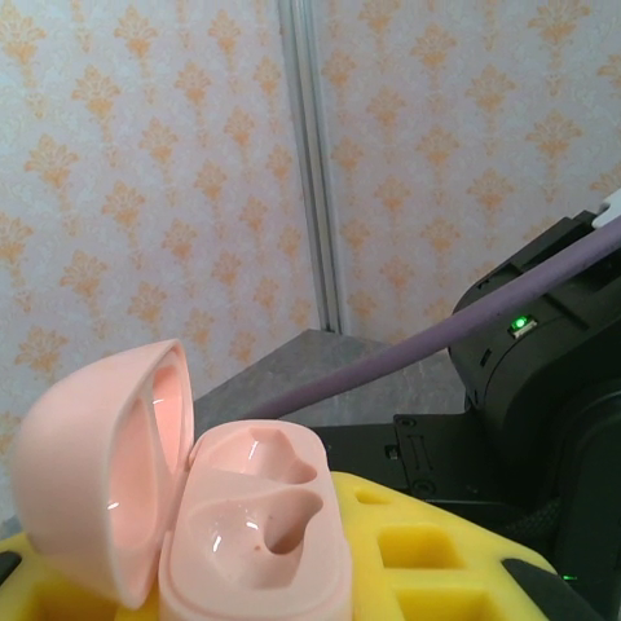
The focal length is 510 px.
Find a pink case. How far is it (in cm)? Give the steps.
Location: (247, 531)
Opposite edges: (12, 480), (331, 480)
Size in the image = 331 - 12 = 319 px
Physical size ~ 4.0 cm
Distance from the camera = focal length * physical size / size in the image = 510 * 4.0 / 319 = 6.4 cm
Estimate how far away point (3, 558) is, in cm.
6.4
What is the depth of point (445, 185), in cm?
70.0
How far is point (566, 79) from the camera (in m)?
0.567
